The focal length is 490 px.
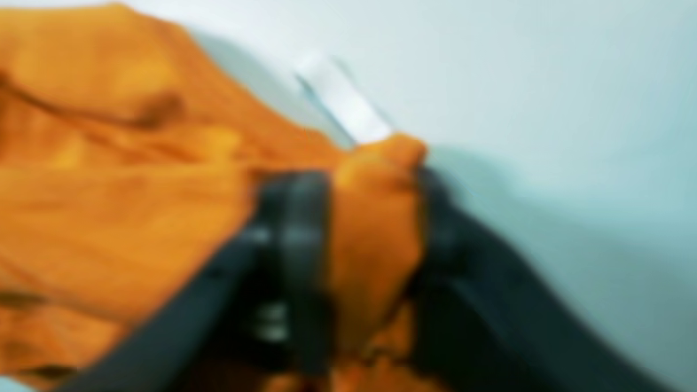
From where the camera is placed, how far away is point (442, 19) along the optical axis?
0.399ft

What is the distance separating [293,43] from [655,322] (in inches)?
4.57

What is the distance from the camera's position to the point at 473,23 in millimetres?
119

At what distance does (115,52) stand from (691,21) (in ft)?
0.471

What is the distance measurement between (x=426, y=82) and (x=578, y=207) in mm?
48

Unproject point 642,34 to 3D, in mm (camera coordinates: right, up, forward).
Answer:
(64, 35, 106)

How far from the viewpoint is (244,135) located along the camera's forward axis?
13.3cm

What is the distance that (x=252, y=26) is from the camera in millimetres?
141

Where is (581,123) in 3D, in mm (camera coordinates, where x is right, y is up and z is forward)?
(54, 17, 113)

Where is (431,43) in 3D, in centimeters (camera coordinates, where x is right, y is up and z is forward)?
(2.1, 3.7, 12.3)

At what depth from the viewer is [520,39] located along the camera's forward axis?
11.6cm

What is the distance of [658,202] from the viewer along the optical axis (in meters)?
0.108

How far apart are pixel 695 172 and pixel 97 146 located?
0.515 feet

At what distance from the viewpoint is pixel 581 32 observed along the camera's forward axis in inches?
4.36

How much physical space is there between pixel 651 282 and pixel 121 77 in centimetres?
14.8

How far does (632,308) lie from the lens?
112mm

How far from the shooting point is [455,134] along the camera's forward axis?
124mm

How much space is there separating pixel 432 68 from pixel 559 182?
42 mm
